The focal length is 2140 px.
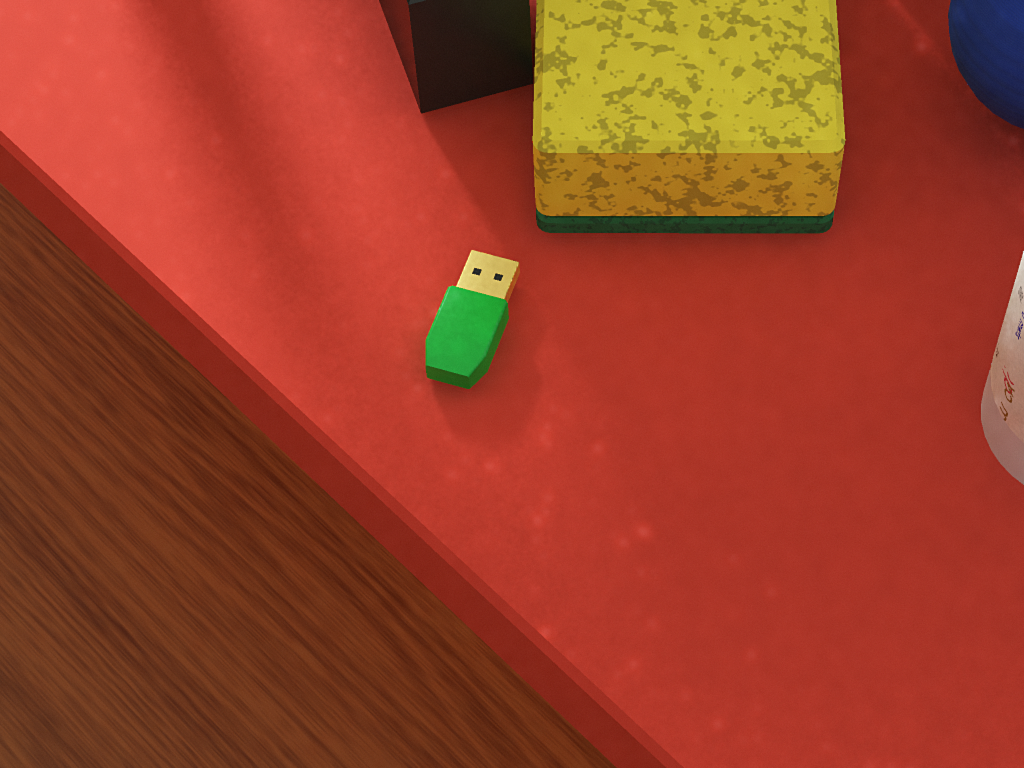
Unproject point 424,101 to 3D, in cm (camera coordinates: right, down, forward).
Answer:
(-2.2, -7.0, 52.9)

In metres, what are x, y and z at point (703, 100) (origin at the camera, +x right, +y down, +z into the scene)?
(0.044, -0.065, 0.489)

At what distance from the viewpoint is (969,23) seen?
0.49 m

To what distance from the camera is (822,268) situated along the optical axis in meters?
0.51

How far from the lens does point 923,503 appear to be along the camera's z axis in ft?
1.55

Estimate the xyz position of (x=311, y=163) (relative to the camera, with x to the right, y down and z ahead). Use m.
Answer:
(-0.049, -0.054, 0.527)

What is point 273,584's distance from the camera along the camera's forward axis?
1171 millimetres

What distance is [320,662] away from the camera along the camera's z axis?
114.5 cm

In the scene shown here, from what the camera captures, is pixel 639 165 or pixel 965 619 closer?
pixel 965 619

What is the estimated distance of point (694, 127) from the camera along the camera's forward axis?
19.10 inches

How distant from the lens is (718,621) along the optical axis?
45.8 cm

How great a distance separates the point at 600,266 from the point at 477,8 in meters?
0.07

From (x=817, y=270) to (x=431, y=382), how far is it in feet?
0.31

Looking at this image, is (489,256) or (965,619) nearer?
(965,619)

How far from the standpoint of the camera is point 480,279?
0.50 metres

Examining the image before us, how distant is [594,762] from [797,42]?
0.67 m

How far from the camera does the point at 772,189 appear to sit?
49.5 cm

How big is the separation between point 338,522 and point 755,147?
2.408 ft

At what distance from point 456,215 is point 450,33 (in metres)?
0.04

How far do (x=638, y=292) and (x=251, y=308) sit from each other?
9.1 cm
